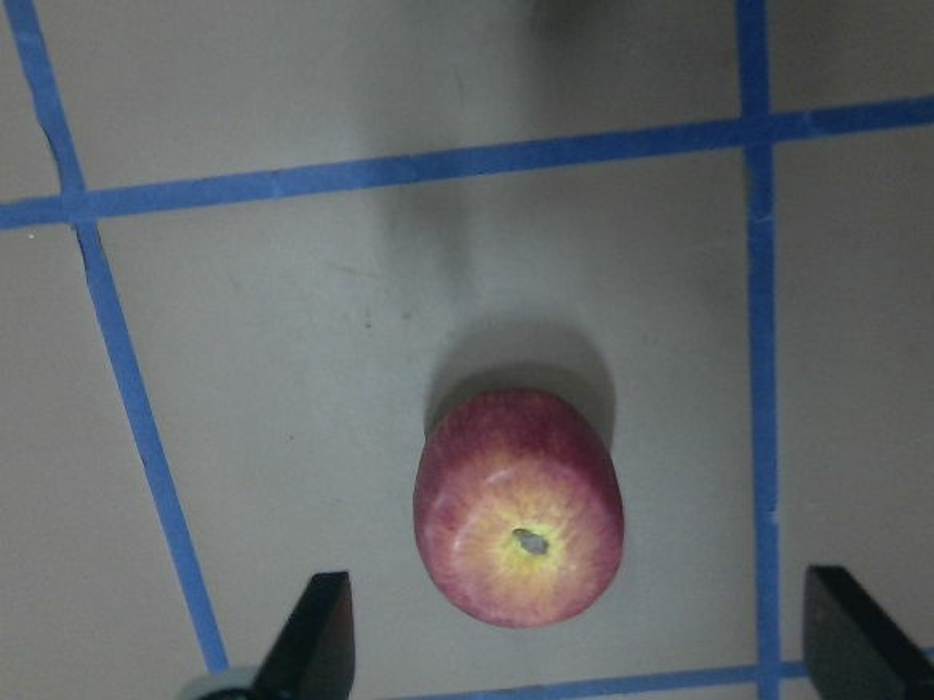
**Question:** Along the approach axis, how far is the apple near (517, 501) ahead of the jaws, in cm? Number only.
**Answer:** 6.9

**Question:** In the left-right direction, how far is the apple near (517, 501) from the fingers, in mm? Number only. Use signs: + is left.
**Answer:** 13

